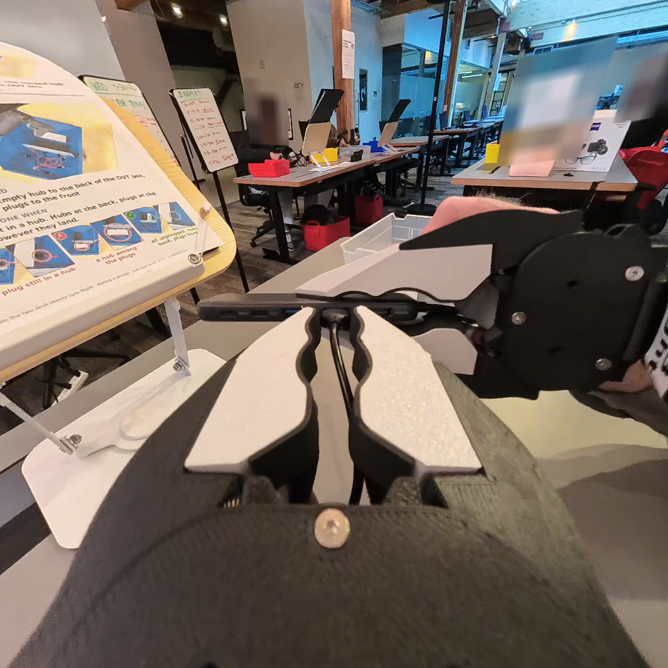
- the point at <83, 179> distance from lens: 25.6 cm
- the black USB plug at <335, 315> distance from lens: 14.1 cm
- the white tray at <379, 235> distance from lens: 58.6 cm
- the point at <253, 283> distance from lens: 242.3 cm
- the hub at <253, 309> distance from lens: 14.6 cm
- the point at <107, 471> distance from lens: 29.0 cm
